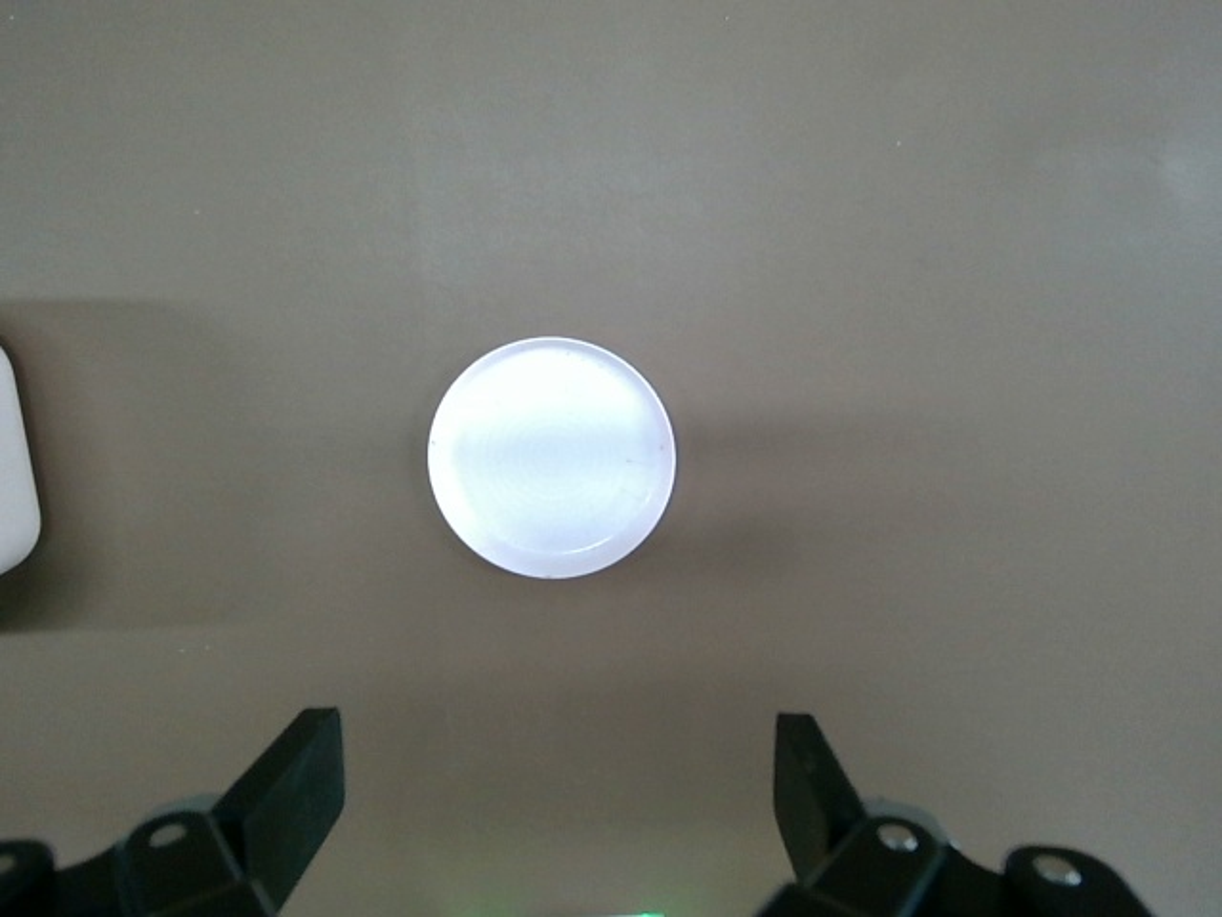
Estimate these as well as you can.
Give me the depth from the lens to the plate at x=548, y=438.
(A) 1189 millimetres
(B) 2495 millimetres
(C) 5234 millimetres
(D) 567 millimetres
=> (D) 567 millimetres
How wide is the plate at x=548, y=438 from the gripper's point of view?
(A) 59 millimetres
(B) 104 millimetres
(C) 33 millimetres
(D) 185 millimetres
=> (D) 185 millimetres
